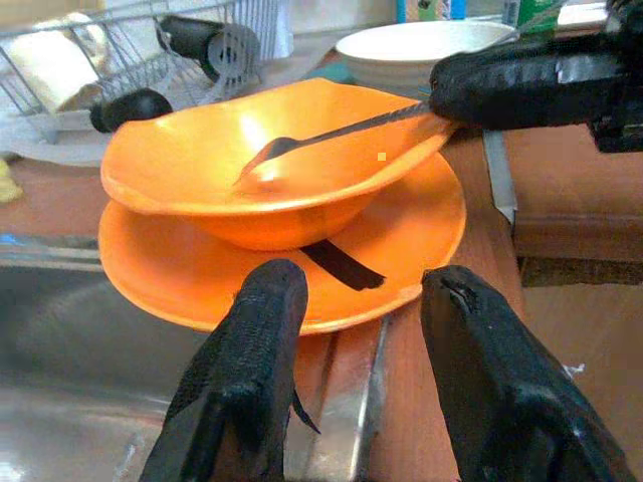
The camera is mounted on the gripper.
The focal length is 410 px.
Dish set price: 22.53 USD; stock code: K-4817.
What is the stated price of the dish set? 22.53 USD
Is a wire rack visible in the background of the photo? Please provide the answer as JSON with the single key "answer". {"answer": "yes"}
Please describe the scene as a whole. An orange bowl containing a metal utensil rests on an orange plate at the edge of a metal sink and a brown counter. Black gripper fingers extend into the foreground and from the right. A wire rack holding dishes and a white bowl can be seen in the background.
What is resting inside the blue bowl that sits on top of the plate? The bowl on top of the plate is orange rather than blue, and a metal utensil rests inside it.
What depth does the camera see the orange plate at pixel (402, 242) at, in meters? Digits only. 0.220
